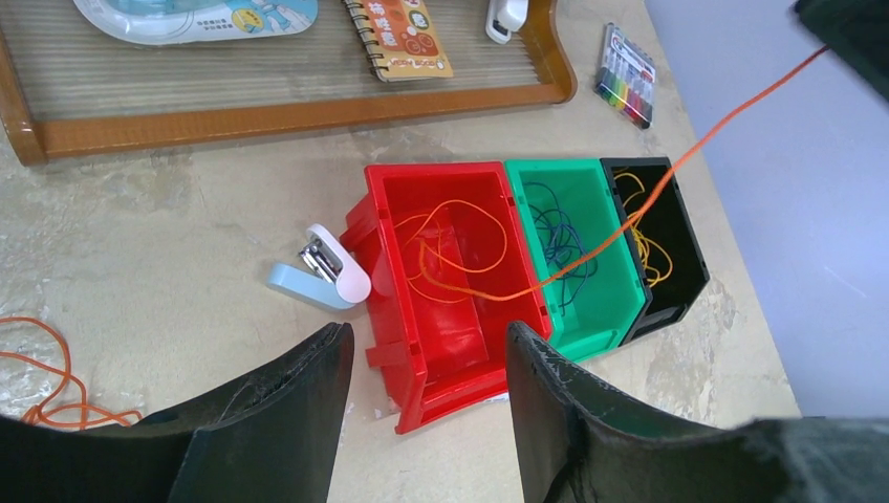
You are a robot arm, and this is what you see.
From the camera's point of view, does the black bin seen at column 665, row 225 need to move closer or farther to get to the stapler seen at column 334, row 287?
Closer.

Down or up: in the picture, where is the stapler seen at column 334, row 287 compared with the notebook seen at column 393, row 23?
Down.

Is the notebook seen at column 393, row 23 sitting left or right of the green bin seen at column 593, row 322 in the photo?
Left.

